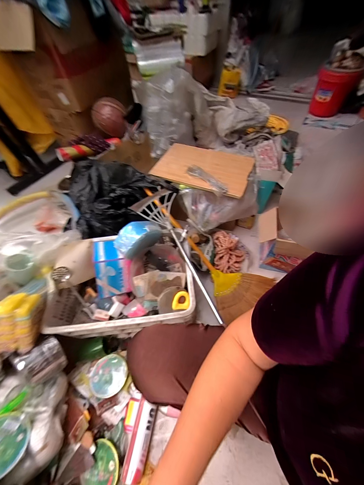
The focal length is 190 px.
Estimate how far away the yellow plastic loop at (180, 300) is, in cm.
70.7
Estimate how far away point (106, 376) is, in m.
0.733
